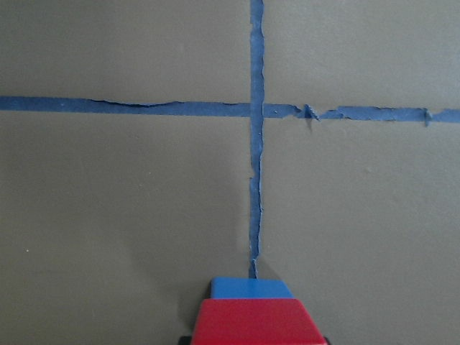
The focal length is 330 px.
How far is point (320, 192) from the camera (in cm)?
23.9
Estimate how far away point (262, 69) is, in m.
0.239
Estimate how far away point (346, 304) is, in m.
0.238
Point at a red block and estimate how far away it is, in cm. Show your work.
Pixel: (278, 321)
Opposite edges: (197, 321), (313, 321)
Apparent size = 313 - 197 = 116 px
True size ≈ 5.4 cm
Depth = focal length × true size / apparent size = 330 × 5.4 / 116 = 15.4 cm
